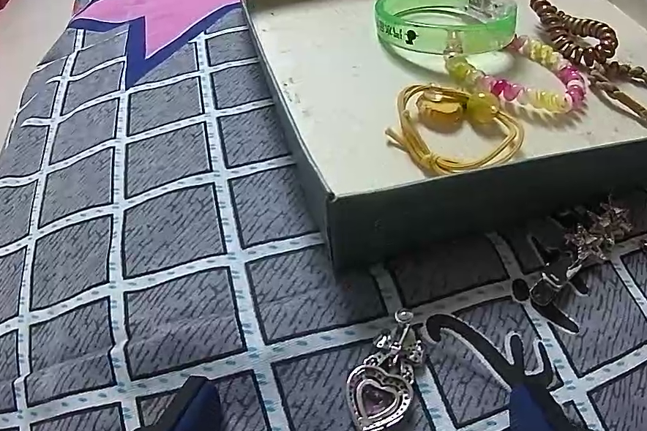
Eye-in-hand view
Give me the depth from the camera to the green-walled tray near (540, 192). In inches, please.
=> Approximately 5.5 in
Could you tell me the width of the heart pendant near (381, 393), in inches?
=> Approximately 0.7 in
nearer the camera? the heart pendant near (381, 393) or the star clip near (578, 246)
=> The heart pendant
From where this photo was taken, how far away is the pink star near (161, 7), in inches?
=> Approximately 9.9 in
